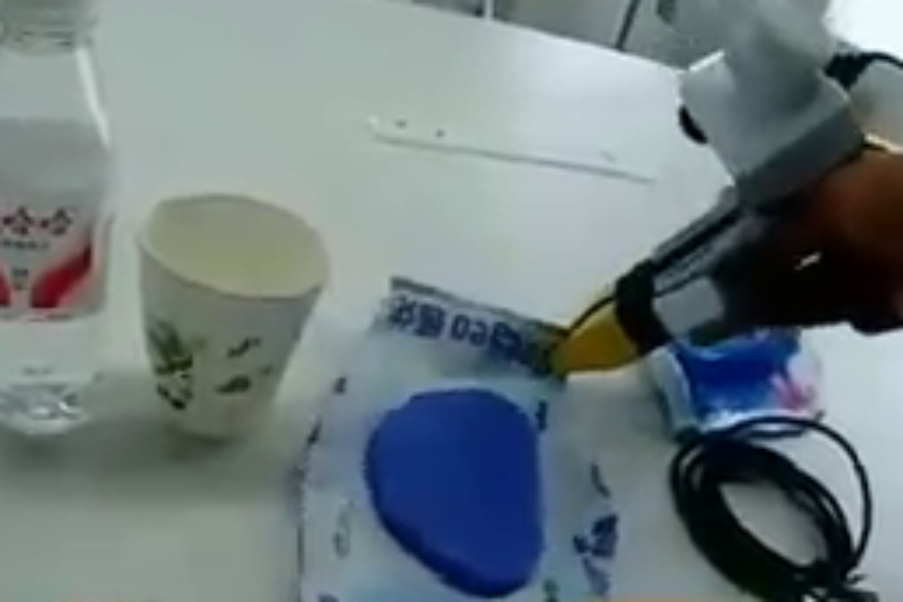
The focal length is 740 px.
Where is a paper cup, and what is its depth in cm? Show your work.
Location: (232, 264)
Edge pixels: (234, 197), (234, 432)
Span in pixels = 432 − 197 = 235 px
Physical span ≈ 9.4 cm
Depth = focal length × physical span ÷ span in pixels = 740 × 9.4 ÷ 235 = 29.6 cm
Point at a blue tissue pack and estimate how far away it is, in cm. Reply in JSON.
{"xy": [442, 453], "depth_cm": 30.2}
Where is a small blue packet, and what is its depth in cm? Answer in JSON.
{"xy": [435, 341], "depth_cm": 36.5}
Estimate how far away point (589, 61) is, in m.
1.143
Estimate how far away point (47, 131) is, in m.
0.205
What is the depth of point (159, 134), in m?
0.520
